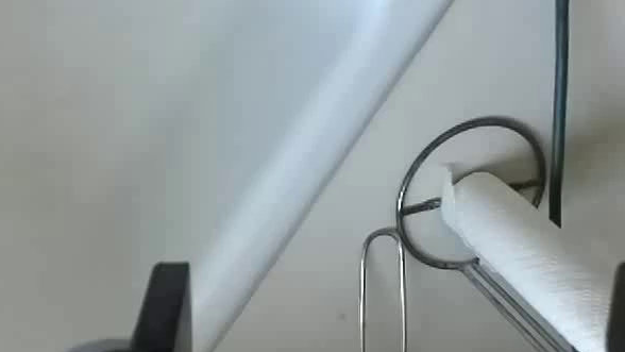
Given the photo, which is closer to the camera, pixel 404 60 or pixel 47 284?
pixel 404 60

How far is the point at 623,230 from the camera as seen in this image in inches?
27.32

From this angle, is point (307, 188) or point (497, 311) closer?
point (307, 188)

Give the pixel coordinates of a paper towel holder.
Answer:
[517,303]

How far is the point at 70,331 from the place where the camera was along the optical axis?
73.9cm

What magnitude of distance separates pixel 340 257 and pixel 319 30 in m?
0.185

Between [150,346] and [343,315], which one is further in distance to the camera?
[343,315]

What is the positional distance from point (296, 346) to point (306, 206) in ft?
0.460

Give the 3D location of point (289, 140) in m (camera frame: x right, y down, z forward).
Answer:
(-0.019, -0.027, 0.615)

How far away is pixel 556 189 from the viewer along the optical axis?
2.099 ft

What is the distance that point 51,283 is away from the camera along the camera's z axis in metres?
0.717

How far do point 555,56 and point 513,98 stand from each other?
4.2cm

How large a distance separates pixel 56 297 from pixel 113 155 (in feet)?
0.501

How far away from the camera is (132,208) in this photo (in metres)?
0.701

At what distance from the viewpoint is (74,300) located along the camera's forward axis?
28.61 inches

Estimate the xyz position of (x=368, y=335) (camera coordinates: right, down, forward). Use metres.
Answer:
(0.049, 0.142, 0.692)

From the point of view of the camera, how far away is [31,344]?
734 millimetres

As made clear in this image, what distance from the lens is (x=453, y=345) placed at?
72.5 cm
